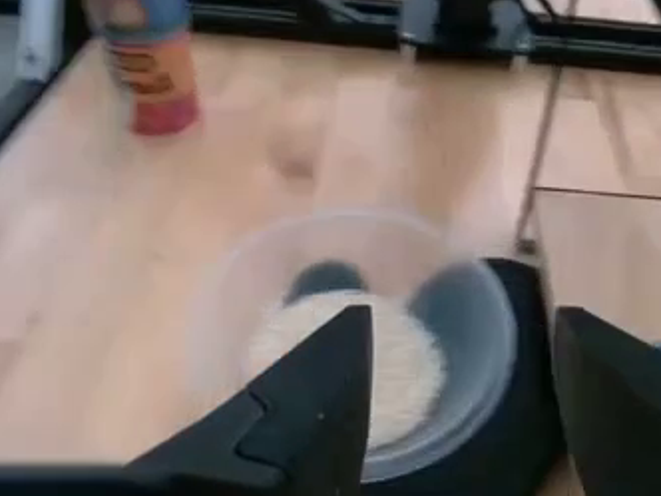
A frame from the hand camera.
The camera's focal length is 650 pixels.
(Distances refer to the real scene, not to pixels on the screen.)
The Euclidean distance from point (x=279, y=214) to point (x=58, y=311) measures 15.1 cm.
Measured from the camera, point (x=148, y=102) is 50.5 cm away.
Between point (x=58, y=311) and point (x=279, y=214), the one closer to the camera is point (x=58, y=311).
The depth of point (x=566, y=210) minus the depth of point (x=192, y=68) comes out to -11.6 cm.
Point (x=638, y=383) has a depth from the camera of 7.4 cm.
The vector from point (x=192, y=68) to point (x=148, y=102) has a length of 4.3 cm.
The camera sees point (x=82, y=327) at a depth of 39.0 cm.
